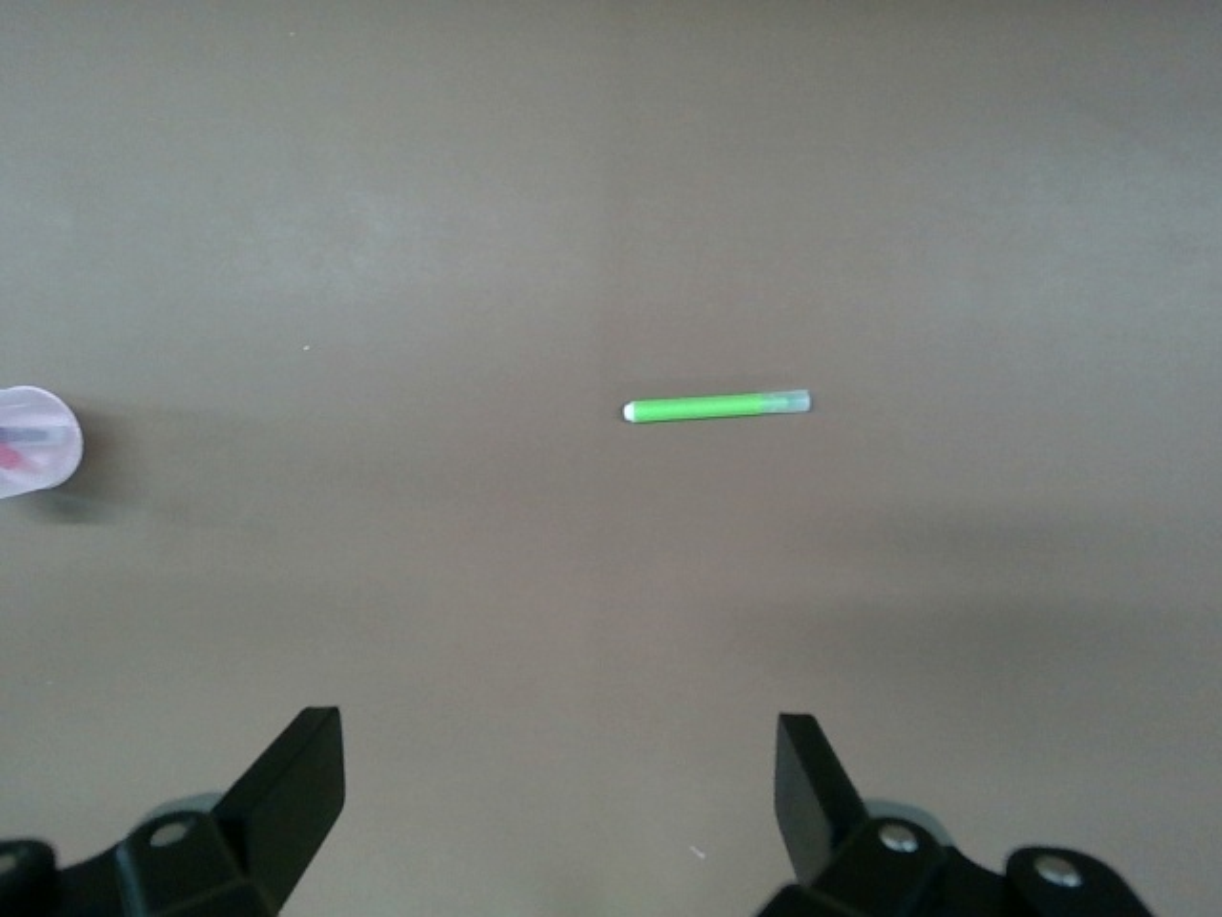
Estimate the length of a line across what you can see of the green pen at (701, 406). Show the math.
Real size ≈ 13.6 cm
Endpoints: (623, 412), (809, 400)
Size in the image = √((809 - 623)² + (412 - 400)²) = 186 px
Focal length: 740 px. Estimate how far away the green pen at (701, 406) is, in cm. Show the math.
Distance from the camera = focal length · real size / size in the image = 740 · 13.6 / 186 = 54.1 cm
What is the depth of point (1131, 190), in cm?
50.0
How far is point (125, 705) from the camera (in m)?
0.61
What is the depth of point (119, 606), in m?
0.60
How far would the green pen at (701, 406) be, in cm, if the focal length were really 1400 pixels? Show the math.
Distance from the camera = focal length · real size / size in the image = 1400 · 13.6 / 186 = 102.4 cm
